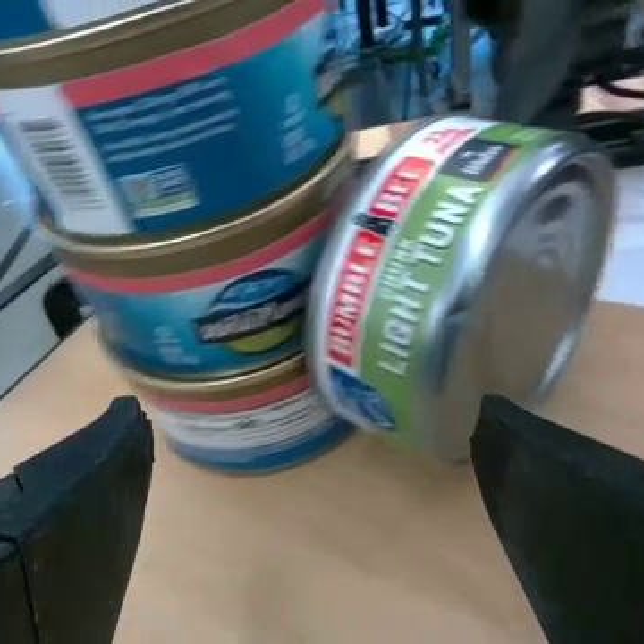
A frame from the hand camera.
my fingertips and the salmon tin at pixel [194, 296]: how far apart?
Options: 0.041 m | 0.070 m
0.041 m
